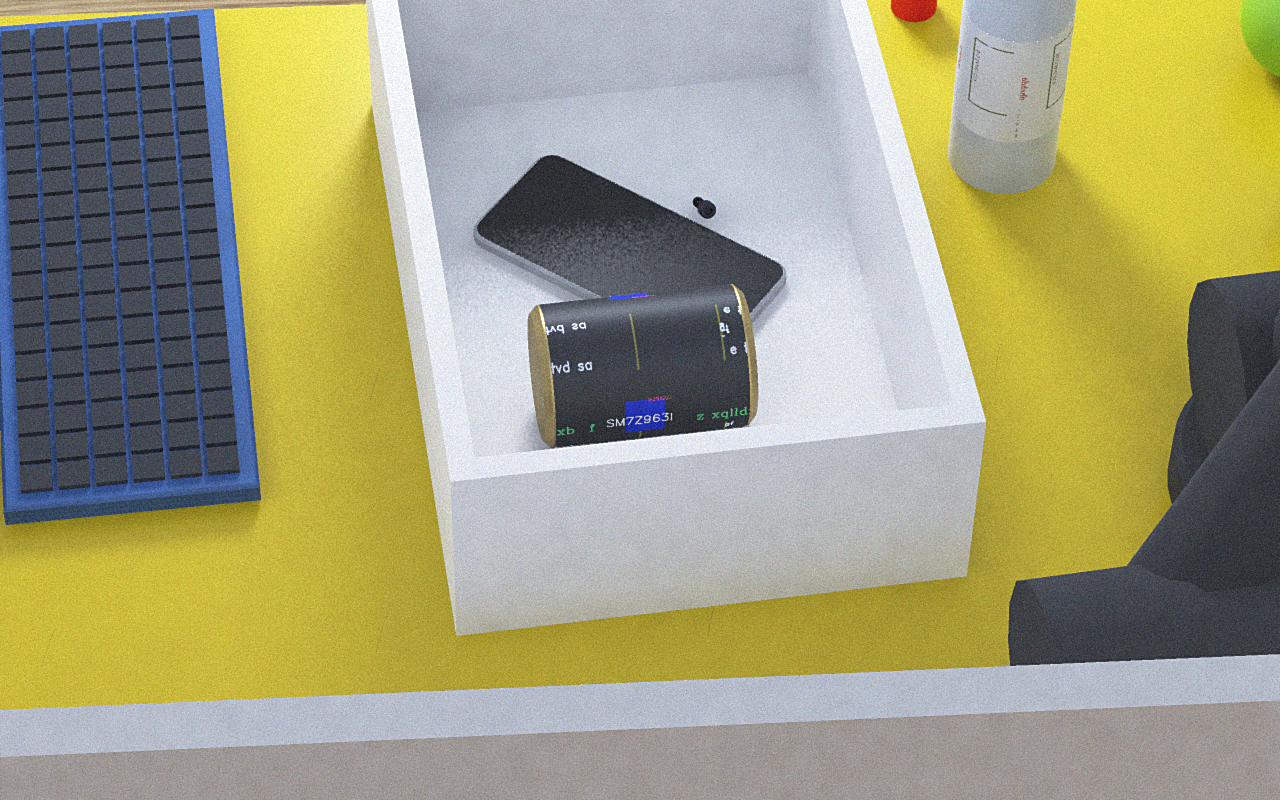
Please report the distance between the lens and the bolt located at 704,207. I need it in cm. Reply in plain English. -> Seen from the camera, the bolt located at 704,207 lies at a depth of 209 cm.
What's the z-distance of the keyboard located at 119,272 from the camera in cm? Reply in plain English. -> The scene depth at the keyboard located at 119,272 is 206 cm.
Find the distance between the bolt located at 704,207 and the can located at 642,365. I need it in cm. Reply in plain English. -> distance from the bolt located at 704,207 to the can located at 642,365 is roughly 17 cm
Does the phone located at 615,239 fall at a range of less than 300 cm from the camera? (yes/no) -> yes
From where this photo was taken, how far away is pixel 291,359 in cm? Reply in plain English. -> From where the picture was taken, pixel 291,359 is about 204 cm away.
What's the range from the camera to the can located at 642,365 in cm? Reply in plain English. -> In camera coordinates, the can located at 642,365 has a depth of 195 cm.
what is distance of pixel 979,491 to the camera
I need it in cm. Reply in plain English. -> The picture puts pixel 979,491 at a depth of 199 cm.
